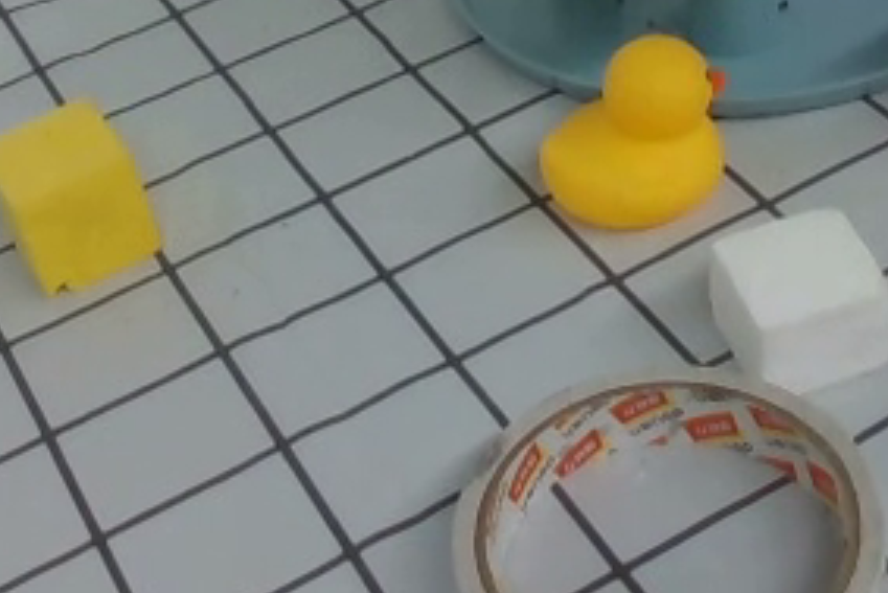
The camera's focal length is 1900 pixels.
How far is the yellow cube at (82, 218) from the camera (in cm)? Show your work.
True size ≈ 4.7 cm
Opposite edges: (38, 120), (108, 274)
Size in the image = sqrt((108 - 38)^2 + (274 - 120)^2) = 169 px
Depth = focal length * true size / size in the image = 1900 * 4.7 / 169 = 52.8 cm
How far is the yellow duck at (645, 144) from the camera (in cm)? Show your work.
True size ≈ 5.3 cm
Opposite edges: (583, 222), (708, 68)
Size in the image = sqrt((708 - 583)^2 + (222 - 68)^2) = 198 px
Depth = focal length * true size / size in the image = 1900 * 5.3 / 198 = 50.9 cm
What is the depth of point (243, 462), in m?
0.466
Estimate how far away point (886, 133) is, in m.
0.529
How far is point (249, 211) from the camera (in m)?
0.544
